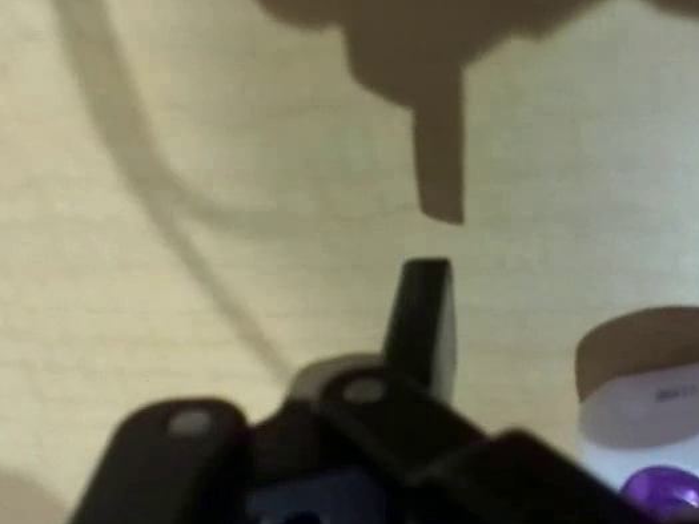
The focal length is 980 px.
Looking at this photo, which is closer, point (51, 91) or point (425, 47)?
point (425, 47)

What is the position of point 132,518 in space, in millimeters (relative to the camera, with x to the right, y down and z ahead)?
(-20, 24, 100)

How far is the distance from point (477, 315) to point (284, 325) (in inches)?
1.62

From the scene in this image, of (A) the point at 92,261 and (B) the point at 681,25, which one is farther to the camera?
(A) the point at 92,261

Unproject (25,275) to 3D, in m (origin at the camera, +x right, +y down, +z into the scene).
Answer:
(-0.065, 0.002, 0.221)

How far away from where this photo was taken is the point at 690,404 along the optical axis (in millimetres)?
162

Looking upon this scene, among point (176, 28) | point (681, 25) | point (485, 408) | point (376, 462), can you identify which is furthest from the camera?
point (485, 408)

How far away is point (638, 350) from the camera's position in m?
0.174

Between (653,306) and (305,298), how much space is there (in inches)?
2.67

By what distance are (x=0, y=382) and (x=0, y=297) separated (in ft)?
0.088

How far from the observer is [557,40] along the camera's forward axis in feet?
0.482

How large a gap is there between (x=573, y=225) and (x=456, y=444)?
71 mm

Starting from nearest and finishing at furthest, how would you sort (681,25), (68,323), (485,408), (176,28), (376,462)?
(376,462) < (681,25) < (176,28) < (485,408) < (68,323)

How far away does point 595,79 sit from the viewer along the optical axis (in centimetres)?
14.8

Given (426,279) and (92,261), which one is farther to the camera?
(92,261)

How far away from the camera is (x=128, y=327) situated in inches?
8.61

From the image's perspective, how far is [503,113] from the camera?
6.20 inches

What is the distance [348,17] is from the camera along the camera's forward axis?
15.8cm

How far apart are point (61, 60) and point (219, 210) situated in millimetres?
38

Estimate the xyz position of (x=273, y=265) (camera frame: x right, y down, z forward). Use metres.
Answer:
(-0.014, 0.000, 0.194)

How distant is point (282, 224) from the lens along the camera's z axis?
18.8cm

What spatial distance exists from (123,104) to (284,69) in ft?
0.111

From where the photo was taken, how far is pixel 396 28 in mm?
156
